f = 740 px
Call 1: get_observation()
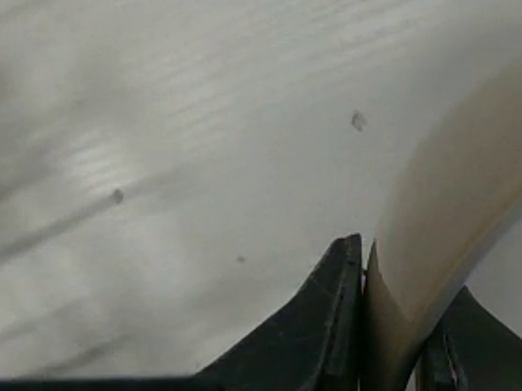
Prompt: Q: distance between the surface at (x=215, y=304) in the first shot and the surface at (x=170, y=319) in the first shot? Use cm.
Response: 1.5 centimetres

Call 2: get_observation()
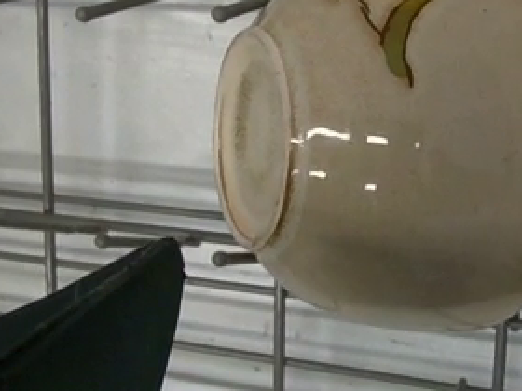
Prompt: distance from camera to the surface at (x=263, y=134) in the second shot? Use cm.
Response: 18.6 centimetres

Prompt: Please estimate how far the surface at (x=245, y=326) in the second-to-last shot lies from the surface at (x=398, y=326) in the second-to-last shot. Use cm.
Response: 12.6 centimetres

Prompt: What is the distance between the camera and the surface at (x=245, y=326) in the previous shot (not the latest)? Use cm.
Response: 22.5 centimetres

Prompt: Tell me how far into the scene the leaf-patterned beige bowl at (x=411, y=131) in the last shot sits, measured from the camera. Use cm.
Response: 16.5 centimetres

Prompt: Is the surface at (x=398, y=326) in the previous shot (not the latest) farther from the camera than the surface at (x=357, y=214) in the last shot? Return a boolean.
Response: false

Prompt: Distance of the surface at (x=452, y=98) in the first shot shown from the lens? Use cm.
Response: 18.8 centimetres

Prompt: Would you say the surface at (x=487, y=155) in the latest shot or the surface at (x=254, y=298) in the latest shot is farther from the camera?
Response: the surface at (x=254, y=298) in the latest shot

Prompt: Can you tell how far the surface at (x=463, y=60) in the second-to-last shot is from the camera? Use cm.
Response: 18.5 centimetres

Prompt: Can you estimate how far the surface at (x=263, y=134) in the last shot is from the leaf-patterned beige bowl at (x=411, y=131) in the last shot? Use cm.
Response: 3.9 centimetres

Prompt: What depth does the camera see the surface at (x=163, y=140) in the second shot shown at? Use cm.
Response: 34.6 centimetres

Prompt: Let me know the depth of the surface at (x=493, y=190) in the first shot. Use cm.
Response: 9.8 centimetres

